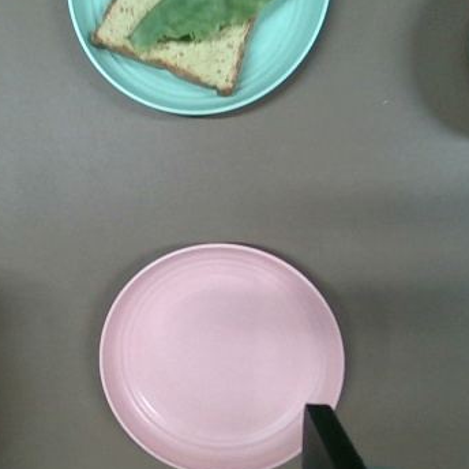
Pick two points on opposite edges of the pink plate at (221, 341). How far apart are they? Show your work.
Real span ≈ 19.8 cm
Edges: (150, 452), (289, 266)
Span in pixels = √((289 - 150)² + (452 - 266)²) = 232 px
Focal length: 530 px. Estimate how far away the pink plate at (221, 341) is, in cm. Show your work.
Depth = focal length × real span / span in pixels = 530 × 19.8 / 232 = 45.2 cm
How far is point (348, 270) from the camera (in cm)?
43.6
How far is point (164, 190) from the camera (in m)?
0.440
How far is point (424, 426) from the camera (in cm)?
44.7
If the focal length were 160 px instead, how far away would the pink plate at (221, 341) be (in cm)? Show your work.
Depth = focal length × real span / span in pixels = 160 × 19.8 / 232 = 13.7 cm
